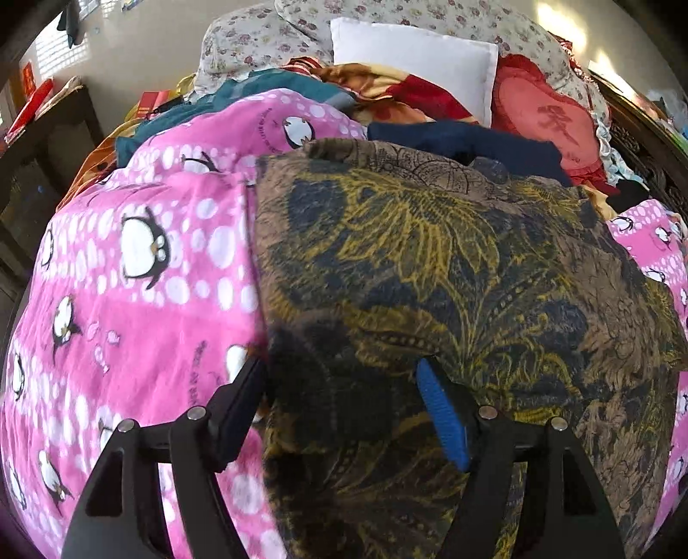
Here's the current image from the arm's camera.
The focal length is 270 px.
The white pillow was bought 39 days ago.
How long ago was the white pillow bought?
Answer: 39 days ago
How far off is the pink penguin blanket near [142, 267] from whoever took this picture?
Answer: Depth: 0.132 meters.
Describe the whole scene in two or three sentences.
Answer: A dark cloth with a yellow and brown floral pattern is spread over a pink sheet printed with penguins and pale dots. Behind it are piled fabrics in several colours, a white pillow, a red cushion and floral-patterned upholstery or bedding. Two black gripper arms reach in from the bottom of the view.
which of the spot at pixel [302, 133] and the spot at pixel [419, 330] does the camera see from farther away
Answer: The spot at pixel [302, 133], by depth.
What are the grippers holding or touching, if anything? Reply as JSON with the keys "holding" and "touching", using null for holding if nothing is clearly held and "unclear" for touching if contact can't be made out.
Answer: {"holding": null, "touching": "unclear"}
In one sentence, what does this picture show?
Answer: It shows two black grippers in front of a bed-like surface covered with patterned cloths, with pillows and more fabrics behind.
